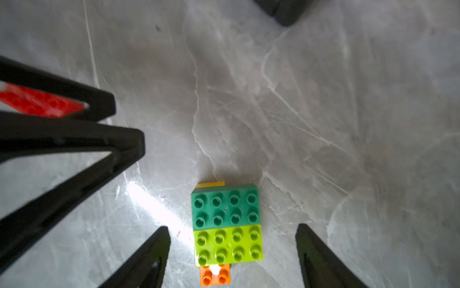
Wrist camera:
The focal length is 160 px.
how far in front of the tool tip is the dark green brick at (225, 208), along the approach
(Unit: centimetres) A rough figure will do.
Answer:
5 centimetres
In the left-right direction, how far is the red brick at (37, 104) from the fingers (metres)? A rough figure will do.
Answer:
left by 0.20 metres
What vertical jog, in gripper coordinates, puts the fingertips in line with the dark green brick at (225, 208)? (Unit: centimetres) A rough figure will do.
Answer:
down by 3 centimetres
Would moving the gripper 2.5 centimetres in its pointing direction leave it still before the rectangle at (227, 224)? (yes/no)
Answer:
yes
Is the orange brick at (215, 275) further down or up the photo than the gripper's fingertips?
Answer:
down
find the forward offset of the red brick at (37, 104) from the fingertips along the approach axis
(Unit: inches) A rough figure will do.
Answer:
4 inches
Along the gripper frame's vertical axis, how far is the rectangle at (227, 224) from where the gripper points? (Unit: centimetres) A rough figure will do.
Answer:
down by 4 centimetres
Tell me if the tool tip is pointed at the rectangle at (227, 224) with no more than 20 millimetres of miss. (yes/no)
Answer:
no
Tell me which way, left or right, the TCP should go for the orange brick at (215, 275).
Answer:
left
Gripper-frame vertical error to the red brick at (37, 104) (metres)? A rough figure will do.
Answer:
up by 0.05 metres
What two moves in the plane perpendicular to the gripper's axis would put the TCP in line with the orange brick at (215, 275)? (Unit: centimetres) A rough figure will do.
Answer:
left by 1 centimetre, then down by 10 centimetres
